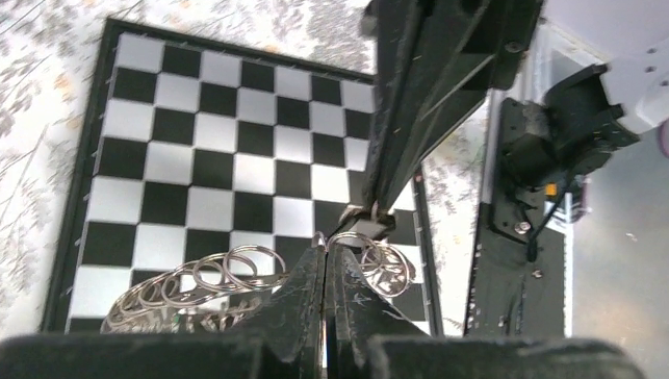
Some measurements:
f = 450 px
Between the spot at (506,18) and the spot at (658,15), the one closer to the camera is the spot at (506,18).
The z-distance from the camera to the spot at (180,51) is 42.1 centimeters.
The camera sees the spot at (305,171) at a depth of 41.6 centimeters.
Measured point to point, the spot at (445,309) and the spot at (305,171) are 19.2 centimeters apart.
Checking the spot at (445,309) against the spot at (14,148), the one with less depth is the spot at (14,148).
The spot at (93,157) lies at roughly 35.2 centimeters from the camera.
